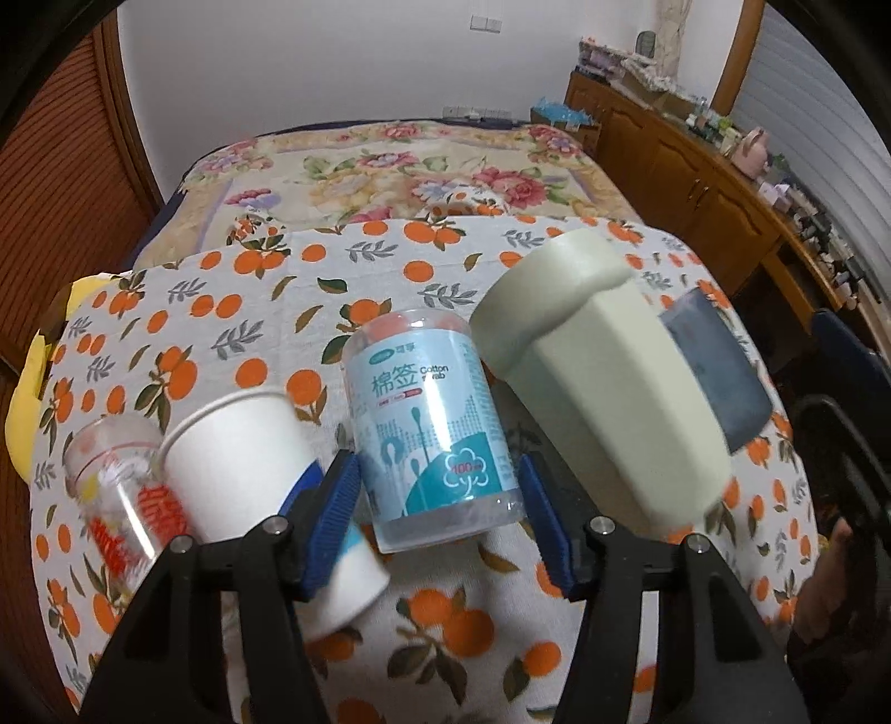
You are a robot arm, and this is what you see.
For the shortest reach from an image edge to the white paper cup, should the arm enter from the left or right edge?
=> Left
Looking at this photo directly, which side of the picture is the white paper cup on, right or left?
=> Left
